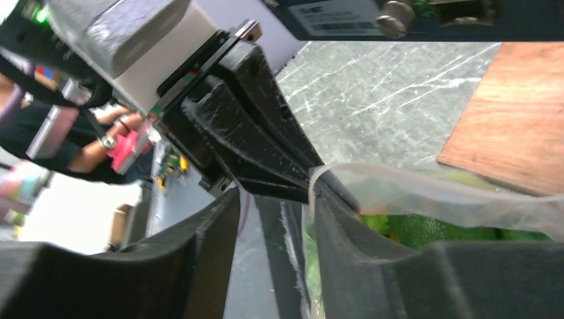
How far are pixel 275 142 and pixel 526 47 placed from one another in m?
0.363

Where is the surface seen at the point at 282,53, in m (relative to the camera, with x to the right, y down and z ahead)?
(-0.011, -0.283, 0.779)

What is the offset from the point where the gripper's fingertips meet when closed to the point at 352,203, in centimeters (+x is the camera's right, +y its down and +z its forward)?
(4.7, 1.0, 3.3)

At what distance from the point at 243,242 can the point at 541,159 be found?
45.7cm

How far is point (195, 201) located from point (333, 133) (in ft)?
1.413

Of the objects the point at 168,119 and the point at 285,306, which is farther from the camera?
the point at 285,306

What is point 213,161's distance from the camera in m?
0.188

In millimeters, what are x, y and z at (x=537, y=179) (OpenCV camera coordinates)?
(244, 21, 277)

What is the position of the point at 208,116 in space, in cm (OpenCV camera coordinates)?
(-3.7, -2.0, 13.7)

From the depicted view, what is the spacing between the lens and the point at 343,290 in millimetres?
74

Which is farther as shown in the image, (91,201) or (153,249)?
(91,201)

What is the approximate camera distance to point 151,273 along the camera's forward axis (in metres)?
0.055

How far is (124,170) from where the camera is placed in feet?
4.670

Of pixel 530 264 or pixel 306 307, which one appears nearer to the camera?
pixel 530 264

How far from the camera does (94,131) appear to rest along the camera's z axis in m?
1.416

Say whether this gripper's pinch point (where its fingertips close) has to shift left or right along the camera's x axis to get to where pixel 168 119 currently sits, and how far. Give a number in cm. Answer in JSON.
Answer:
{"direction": "left", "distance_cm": 5.1}

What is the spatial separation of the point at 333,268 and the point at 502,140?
0.320 metres

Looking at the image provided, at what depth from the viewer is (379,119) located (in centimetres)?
46.1

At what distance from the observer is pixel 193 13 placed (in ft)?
0.470

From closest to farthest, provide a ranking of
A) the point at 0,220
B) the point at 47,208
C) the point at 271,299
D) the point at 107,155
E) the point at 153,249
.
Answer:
the point at 153,249
the point at 271,299
the point at 107,155
the point at 0,220
the point at 47,208

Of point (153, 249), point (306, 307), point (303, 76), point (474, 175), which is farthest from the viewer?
point (303, 76)

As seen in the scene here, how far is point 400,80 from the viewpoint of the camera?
466 millimetres

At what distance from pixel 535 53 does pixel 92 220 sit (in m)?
3.035

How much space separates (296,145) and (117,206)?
3.017 m

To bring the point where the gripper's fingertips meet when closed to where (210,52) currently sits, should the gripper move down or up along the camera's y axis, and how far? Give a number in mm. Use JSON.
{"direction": "up", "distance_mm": 75}

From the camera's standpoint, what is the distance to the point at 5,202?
2.080 metres

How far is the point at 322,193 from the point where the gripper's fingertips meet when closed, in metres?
0.026
